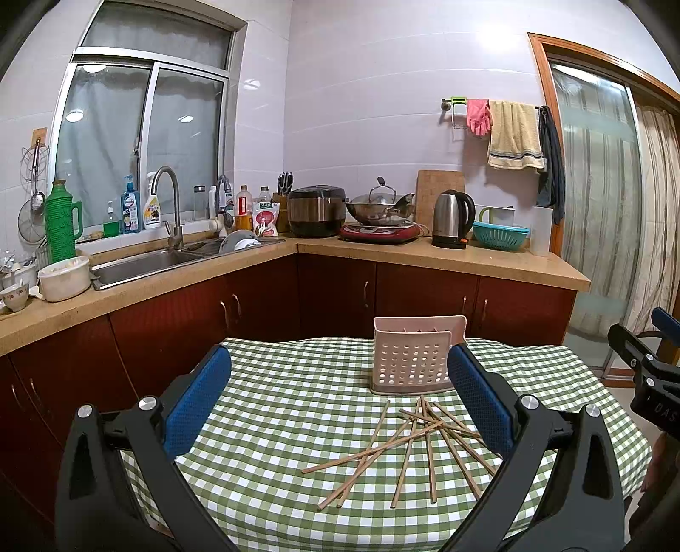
Is the spot at pixel 324,156 nearer to the point the photo was taken from than the spot at pixel 331,328? True or false?
false
Need to know the nearer one: the spot at pixel 452,267 or the spot at pixel 446,176.
the spot at pixel 452,267
If I'm looking through this camera, how far away is the spot at pixel 406,95?
~120.1 centimetres
Check whether the distance from the camera to the spot at pixel 196,244 is below 170 centimetres. True or false?
true
